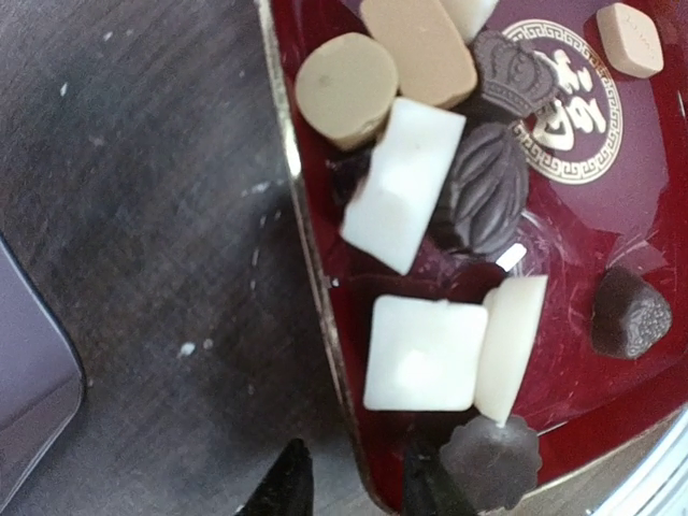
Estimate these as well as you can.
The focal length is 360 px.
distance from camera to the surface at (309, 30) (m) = 0.082
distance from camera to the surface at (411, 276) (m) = 0.094
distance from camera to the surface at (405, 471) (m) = 0.090
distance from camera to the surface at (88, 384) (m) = 0.091
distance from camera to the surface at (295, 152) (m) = 0.069
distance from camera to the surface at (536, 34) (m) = 0.087
